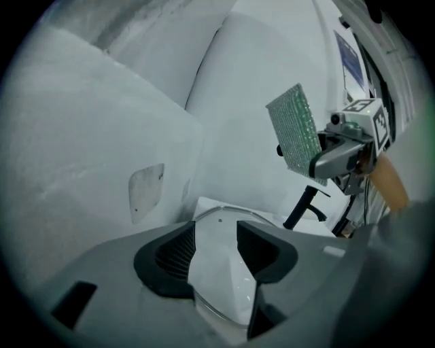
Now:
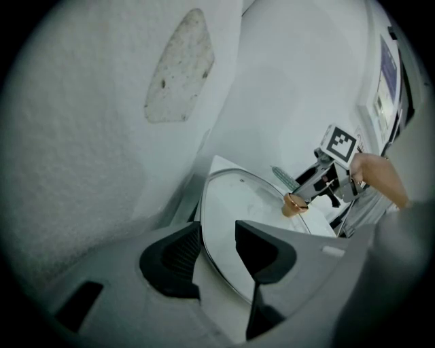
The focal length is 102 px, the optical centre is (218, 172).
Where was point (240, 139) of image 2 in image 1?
[221, 178]
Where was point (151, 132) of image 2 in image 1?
[138, 225]
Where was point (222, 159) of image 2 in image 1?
[208, 199]
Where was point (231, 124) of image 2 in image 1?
[210, 167]
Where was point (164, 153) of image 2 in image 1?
[149, 226]
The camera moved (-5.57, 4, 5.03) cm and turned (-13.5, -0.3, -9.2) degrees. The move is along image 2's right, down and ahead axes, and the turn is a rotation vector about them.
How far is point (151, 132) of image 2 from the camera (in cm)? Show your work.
Same point in image 1: (138, 225)
Lens distortion: too large to triangulate
Estimated depth ≈ 4.3 cm
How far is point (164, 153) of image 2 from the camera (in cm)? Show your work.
Same point in image 1: (149, 226)
Lens distortion: too large to triangulate
Estimated depth ≈ 6.8 cm
